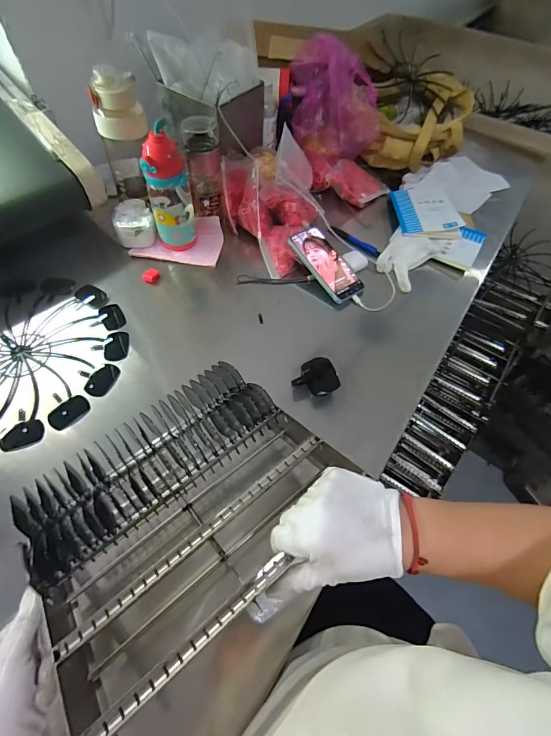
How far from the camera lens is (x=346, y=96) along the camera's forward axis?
0.814 metres

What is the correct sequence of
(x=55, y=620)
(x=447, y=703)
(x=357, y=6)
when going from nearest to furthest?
1. (x=447, y=703)
2. (x=55, y=620)
3. (x=357, y=6)

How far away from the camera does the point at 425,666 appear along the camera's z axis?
0.746 ft

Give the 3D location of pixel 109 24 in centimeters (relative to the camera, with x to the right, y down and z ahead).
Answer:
(-34.6, -71.5, 78.8)

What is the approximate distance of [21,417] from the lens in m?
0.561

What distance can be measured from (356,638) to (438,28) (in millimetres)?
1841

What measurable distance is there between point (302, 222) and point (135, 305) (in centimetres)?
36.6

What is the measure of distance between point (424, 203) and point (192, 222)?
19.90 inches

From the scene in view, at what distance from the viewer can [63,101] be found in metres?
0.804

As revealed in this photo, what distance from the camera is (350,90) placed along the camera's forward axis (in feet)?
2.641

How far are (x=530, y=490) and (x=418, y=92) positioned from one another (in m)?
1.222

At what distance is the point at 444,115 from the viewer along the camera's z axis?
91.7cm

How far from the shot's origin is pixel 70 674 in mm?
333

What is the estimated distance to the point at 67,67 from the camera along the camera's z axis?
78.0cm

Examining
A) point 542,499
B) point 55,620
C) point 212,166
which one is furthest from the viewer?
point 542,499

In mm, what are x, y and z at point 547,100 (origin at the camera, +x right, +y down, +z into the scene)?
(1027, -1009, 1426)

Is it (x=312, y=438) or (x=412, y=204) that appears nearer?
(x=312, y=438)

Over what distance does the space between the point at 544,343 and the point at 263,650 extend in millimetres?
1356

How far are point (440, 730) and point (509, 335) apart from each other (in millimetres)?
1193

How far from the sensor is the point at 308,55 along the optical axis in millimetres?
828

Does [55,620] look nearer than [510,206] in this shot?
Yes

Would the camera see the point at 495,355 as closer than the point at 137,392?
No

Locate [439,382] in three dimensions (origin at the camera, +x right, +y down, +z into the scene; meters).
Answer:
(0.491, 0.042, 1.131)
